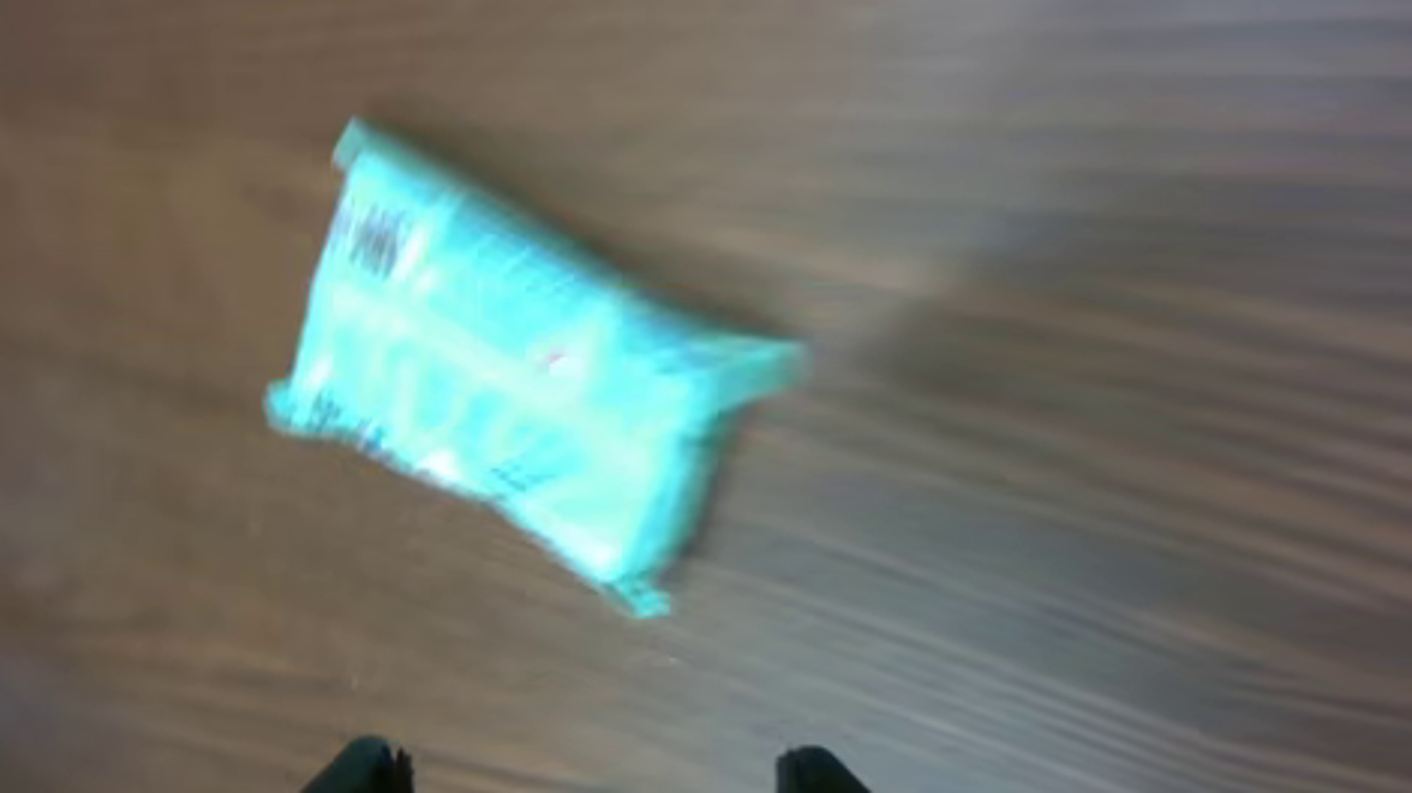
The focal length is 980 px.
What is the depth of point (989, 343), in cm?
19.1
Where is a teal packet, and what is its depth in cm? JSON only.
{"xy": [497, 364], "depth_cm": 21.3}
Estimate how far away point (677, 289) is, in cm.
21.3
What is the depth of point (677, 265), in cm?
21.2
